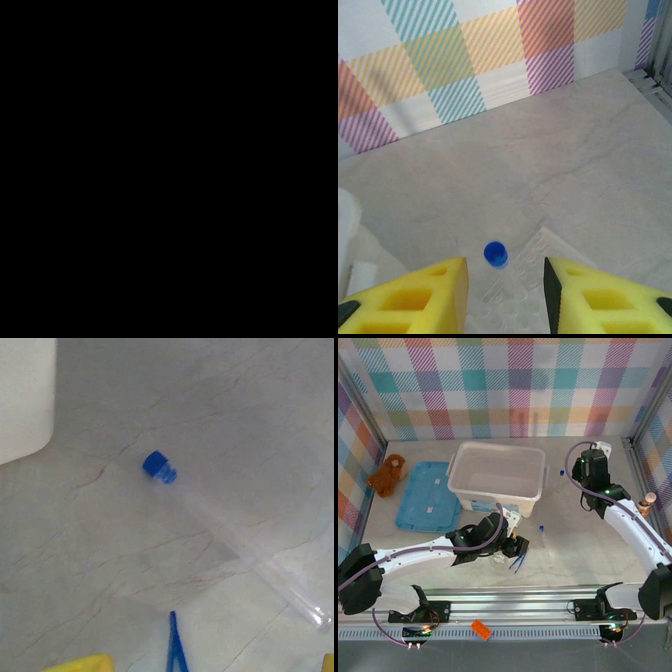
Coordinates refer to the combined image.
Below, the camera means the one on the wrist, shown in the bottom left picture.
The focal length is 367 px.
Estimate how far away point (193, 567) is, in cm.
23.1
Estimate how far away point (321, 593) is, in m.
0.255
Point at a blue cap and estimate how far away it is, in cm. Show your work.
Pixel: (159, 466)
Edges: (147, 457), (171, 481)
Span in pixels = √((171 − 147)² + (481 − 457)²) = 34 px
Actual span ≈ 2.2 cm
Distance from the camera = focal length × actual span ÷ span in pixels = 367 × 2.2 ÷ 34 = 23.7 cm
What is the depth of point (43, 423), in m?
0.196
